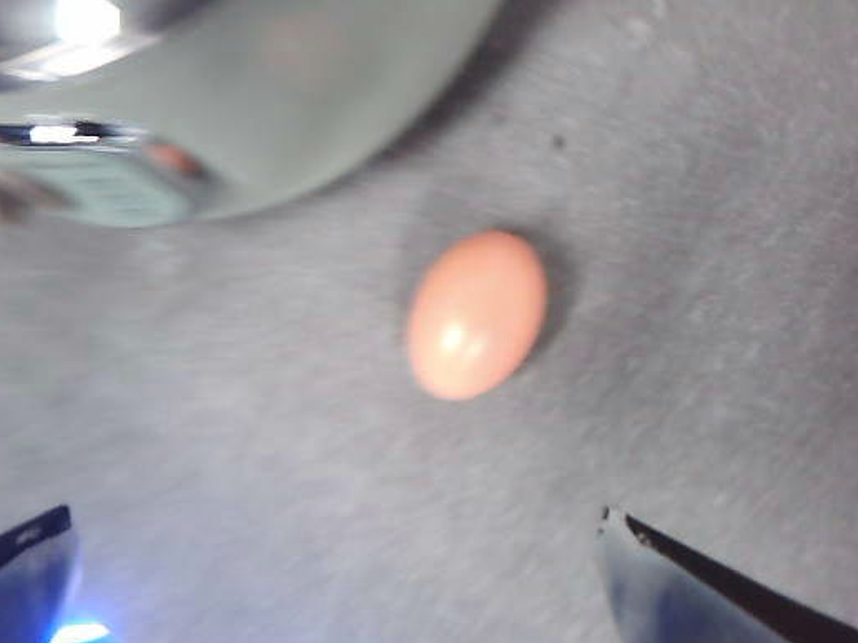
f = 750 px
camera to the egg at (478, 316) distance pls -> approximately 24.7 centimetres
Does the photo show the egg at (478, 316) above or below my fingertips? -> above
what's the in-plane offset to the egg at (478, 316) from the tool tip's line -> right: 4.6 centimetres and up: 0.3 centimetres
